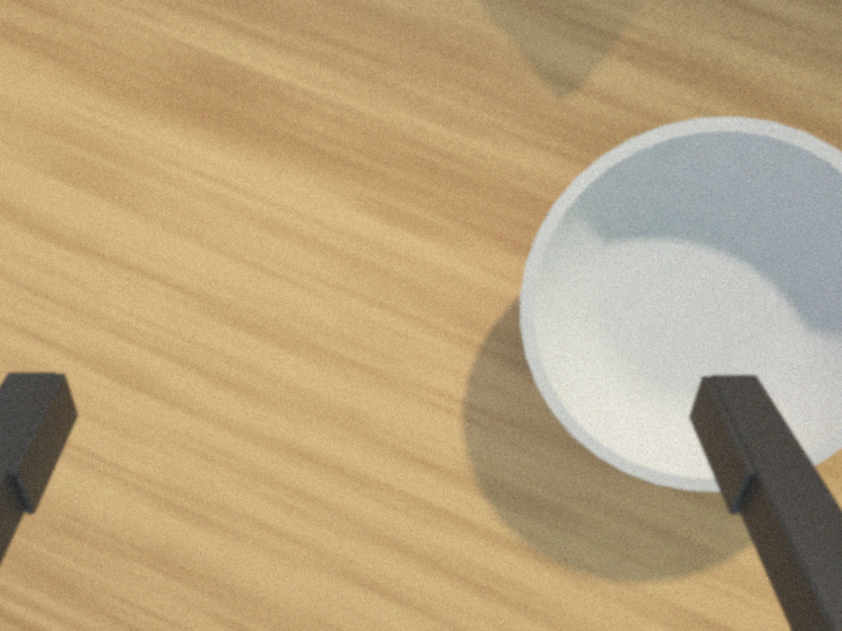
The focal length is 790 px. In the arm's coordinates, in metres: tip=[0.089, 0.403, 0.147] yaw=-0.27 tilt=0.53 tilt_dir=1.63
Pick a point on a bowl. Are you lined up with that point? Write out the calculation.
Bowl: pixel (717, 292)
Going straight down, the gripper lands at: (444, 318)
Gap right in the image ~ 0.065 m
Gap up in the image ~ 0.009 m
Image right, in the arm's axes = (cos(yaw), sin(yaw)) = (cos(-0.27), sin(-0.27)) = (0.964, -0.267)
Image up, in the arm's axes = (-sin(yaw), cos(yaw)) = (0.267, 0.964)
Move = gap right * image right + gap up * image up = 0.065 * (0.964, -0.267) + 0.009 * (0.267, 0.964) = (0.065, -0.009) m
New position = tip + move = (0.089, 0.403) + (0.065, -0.009) = (0.154, 0.394) m
Length of the move = sqrt(0.065**2 + (-0.009)**2) = 0.066 m
Lined up (within 0.02 m)? 0.066 >= 0.02, so no
